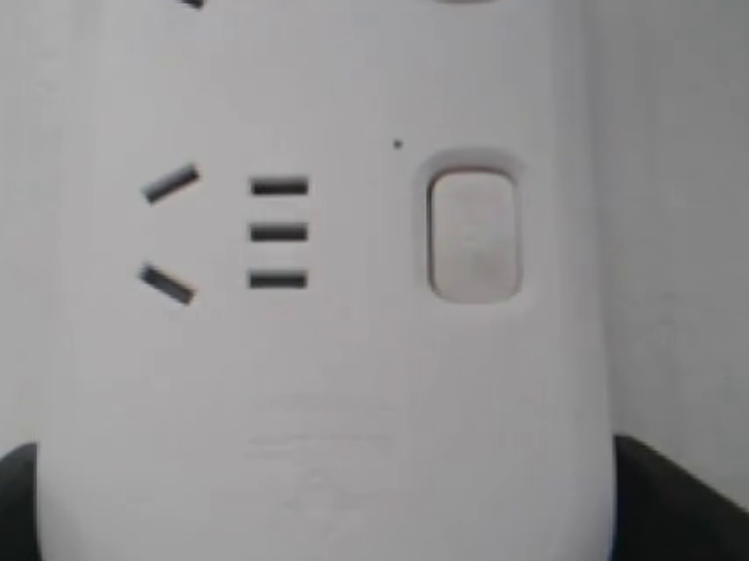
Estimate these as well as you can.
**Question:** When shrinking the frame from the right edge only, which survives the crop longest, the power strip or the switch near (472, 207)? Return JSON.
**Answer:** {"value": "the power strip"}

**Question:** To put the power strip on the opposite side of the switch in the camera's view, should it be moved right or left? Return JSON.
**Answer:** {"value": "right"}

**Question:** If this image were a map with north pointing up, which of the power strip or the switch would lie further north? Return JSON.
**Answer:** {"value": "the switch"}

